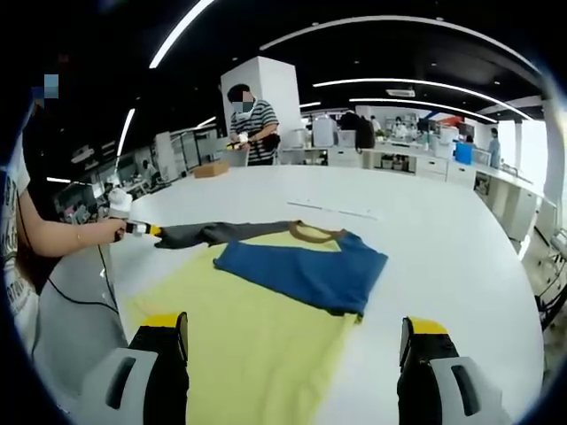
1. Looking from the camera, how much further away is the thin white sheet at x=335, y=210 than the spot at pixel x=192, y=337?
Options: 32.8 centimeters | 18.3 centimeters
32.8 centimeters
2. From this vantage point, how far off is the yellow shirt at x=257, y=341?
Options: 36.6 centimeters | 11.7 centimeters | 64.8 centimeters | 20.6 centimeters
20.6 centimeters
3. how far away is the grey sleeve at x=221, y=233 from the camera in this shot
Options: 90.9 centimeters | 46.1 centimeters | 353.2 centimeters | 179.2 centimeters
46.1 centimeters
